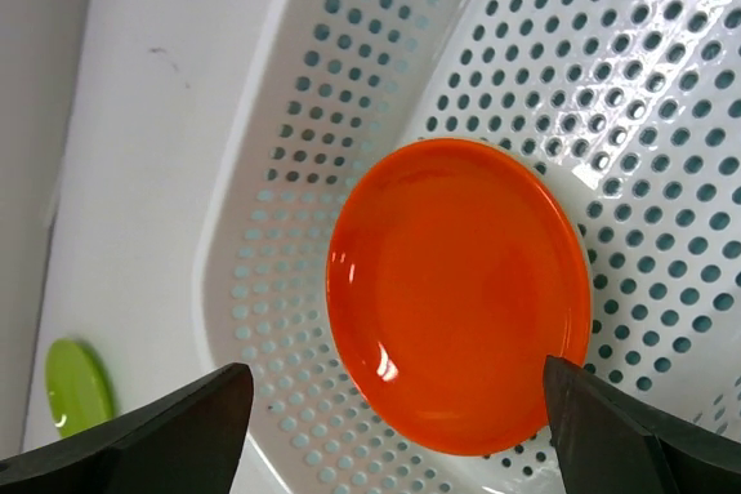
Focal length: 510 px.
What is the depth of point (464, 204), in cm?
23.7
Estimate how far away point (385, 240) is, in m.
0.267
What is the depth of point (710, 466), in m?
0.070
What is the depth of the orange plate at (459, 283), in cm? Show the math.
True size ≈ 14.6 cm
Edge pixels: (458, 139), (458, 453)
Size in pixels = 453 − 139 = 314 px
Depth = focal length × true size ÷ size in pixels = 510 × 14.6 ÷ 314 = 23.7 cm
